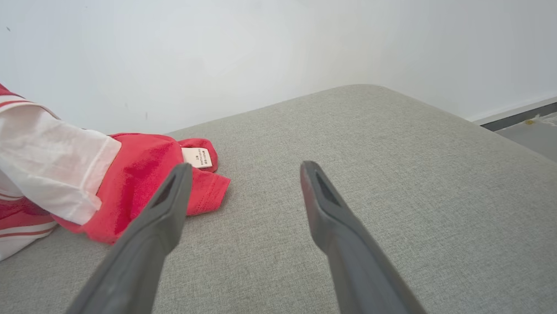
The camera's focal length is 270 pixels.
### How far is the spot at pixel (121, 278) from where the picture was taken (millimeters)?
59 millimeters

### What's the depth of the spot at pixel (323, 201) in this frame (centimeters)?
9.0 centimeters

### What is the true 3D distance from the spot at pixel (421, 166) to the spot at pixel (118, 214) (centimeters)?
29.7 centimeters

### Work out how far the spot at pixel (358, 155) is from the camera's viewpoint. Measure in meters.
0.315 meters

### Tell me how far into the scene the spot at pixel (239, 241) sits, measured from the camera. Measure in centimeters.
23.3 centimeters

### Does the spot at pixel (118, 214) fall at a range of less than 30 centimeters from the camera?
yes

